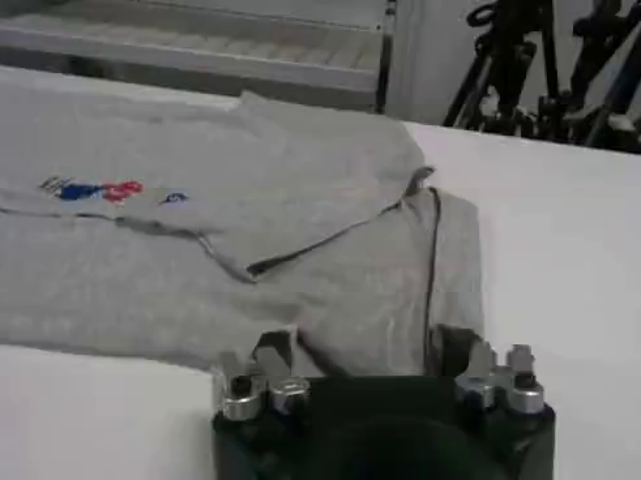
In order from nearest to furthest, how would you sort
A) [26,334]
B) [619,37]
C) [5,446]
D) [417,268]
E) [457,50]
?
[5,446] → [26,334] → [417,268] → [619,37] → [457,50]

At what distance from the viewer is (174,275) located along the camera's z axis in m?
0.26

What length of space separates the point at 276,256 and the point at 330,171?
5.20 inches

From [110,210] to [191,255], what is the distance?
7.9 centimetres

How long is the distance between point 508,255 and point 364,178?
13.6 centimetres

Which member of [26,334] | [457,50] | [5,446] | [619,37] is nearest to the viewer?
[5,446]

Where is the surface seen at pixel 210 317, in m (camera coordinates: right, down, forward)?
(-0.059, 0.042, 0.237)

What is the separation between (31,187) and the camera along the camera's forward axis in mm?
339

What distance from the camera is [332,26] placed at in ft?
3.65

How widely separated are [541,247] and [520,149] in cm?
18.3

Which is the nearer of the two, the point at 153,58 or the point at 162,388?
the point at 162,388

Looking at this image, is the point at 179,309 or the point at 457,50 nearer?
the point at 179,309

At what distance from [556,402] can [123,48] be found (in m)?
1.01

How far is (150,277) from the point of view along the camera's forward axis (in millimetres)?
260

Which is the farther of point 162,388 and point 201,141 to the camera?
point 201,141

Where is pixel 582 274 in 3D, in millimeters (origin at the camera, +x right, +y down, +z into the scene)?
(185, 24, 285)

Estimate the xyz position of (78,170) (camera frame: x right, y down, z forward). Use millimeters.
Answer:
(-196, -57, 364)

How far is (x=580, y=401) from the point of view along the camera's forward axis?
8.05 inches

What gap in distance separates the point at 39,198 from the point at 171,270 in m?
0.13

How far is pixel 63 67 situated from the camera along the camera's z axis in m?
1.27

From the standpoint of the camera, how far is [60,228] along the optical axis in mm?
295

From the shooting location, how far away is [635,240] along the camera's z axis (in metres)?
0.32

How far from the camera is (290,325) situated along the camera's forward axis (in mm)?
233
